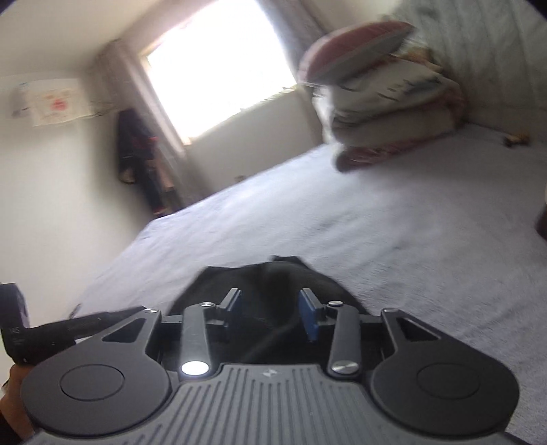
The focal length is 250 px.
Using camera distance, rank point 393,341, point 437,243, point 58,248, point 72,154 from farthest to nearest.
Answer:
point 72,154, point 58,248, point 437,243, point 393,341

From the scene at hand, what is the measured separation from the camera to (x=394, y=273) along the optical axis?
31.8cm

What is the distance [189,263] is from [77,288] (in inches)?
62.39

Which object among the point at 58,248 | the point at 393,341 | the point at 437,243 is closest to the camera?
the point at 393,341

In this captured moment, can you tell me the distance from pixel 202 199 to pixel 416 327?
273.9 cm

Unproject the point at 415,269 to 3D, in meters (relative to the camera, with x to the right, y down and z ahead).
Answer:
(0.197, 0.050, 0.303)

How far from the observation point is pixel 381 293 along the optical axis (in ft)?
0.99

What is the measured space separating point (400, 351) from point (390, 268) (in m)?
0.30

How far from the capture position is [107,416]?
0.110 feet

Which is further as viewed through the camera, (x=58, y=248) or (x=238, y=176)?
(x=238, y=176)

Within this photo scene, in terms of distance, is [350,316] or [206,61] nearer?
[350,316]

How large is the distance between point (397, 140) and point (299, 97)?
181.9cm

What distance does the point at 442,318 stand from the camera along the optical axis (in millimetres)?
217

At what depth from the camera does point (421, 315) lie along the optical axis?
0.24 meters

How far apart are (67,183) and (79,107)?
0.82m

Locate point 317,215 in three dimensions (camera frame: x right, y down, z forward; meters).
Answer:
(0.113, -0.040, 0.614)

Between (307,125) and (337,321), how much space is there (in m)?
2.53

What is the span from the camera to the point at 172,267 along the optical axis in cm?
78.7

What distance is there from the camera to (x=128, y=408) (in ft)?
0.12

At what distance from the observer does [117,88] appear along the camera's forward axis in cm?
215.8

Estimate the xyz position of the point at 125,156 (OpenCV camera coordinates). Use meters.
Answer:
(-1.465, -0.761, 2.184)

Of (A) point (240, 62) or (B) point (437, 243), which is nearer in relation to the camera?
(B) point (437, 243)

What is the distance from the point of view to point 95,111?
6.659ft
